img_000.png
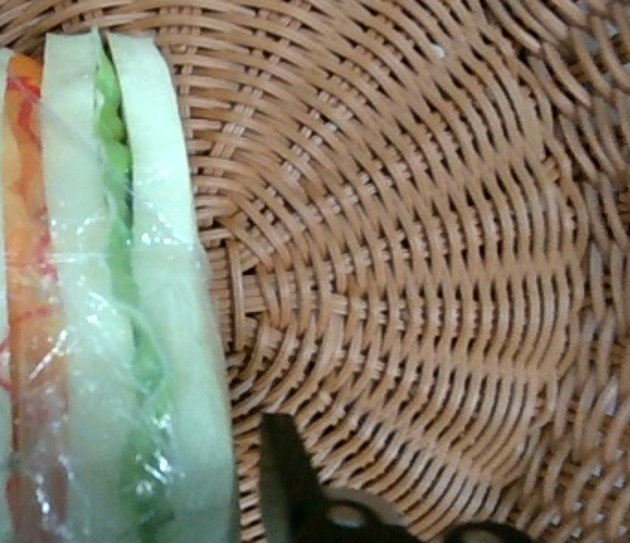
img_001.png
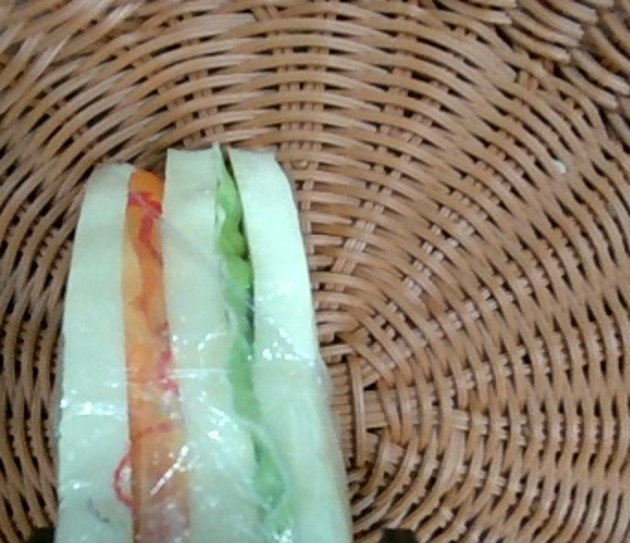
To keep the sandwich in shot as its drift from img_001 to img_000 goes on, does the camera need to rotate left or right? left
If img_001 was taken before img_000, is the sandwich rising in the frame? yes
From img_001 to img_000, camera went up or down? down
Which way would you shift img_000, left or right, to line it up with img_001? right
